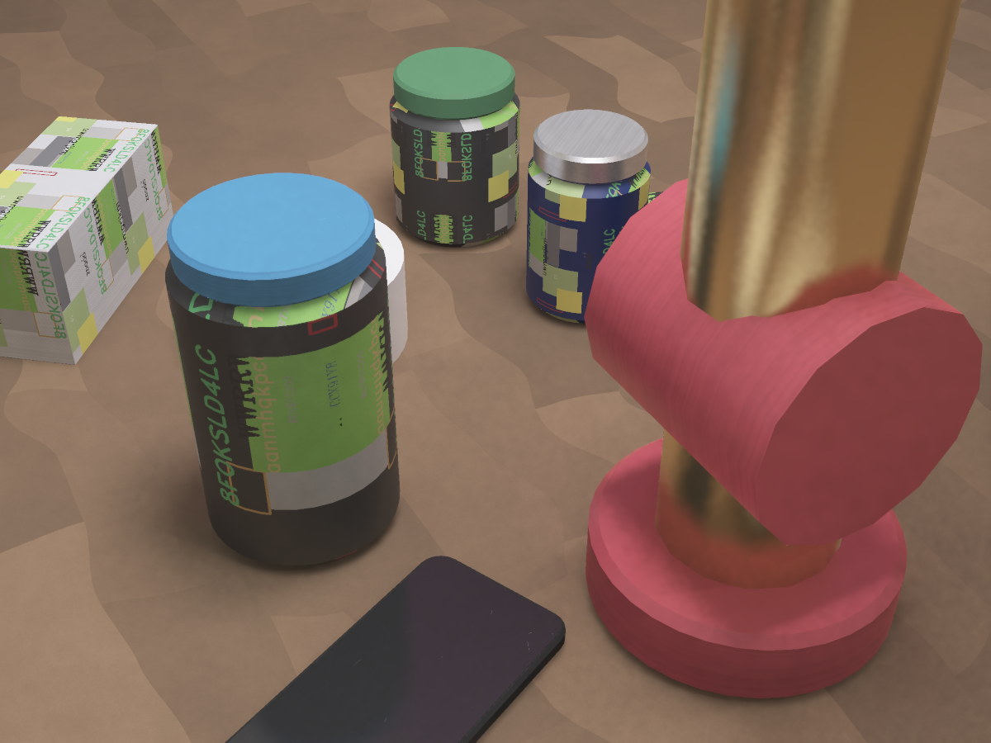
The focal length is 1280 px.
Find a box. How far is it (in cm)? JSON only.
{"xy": [77, 233], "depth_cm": 64.4}
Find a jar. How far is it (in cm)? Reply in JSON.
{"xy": [455, 146], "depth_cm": 70.4}
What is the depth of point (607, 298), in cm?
46.9
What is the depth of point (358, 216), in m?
0.486
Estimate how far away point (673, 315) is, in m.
0.440
